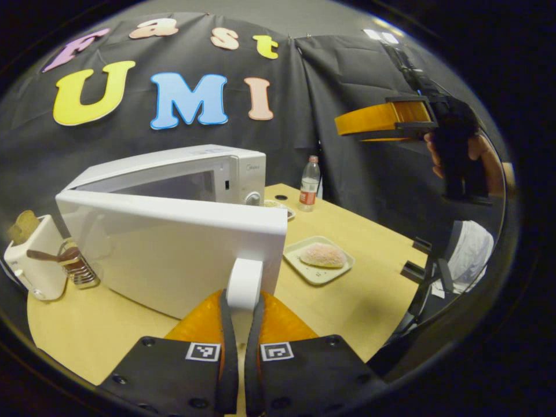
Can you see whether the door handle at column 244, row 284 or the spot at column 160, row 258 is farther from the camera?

The spot at column 160, row 258.

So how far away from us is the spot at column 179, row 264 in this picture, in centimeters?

14.5 cm.

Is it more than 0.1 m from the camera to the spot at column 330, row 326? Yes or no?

Yes.

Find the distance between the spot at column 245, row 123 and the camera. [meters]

0.818 m.

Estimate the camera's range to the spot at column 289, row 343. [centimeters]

6.4 cm.

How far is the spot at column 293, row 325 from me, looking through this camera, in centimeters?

8.5 cm.

